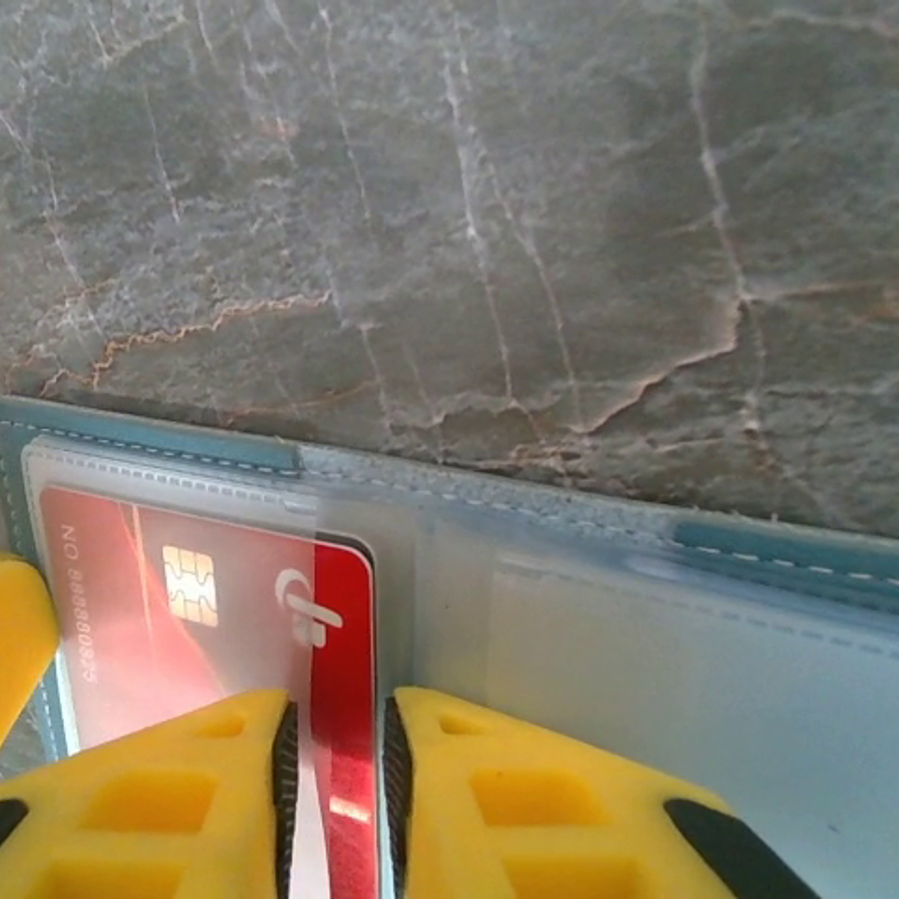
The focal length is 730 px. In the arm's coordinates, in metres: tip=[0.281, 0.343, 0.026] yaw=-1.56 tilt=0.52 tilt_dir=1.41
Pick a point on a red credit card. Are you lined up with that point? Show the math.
Red credit card: at (201, 618)
Going straight down, the gripper lands at: (343, 718)
Error right in the picture: about -0.022 m
Error up in the picture: about 0.009 m
Picture right, in the arm's axes = (cos(yaw), sin(yaw)) = (cos(-1.56), sin(-1.56)) = (0.011, -1.000)
Picture up, in the arm's axes = (-sin(yaw), cos(yaw)) = (1.000, 0.011)
Move = error right * picture right + error up * picture up = -0.022 * (0.011, -1.000) + 0.009 * (1.000, 0.011) = (0.009, 0.022) m
Goal = tip + move = (0.281, 0.343) + (0.009, 0.022) = (0.290, 0.365) m
Length of the move = sqrt(0.009^2 + 0.022^2) = 0.024 m
Lined up (within 0.02 m)? 0.024 >= 0.02, so no
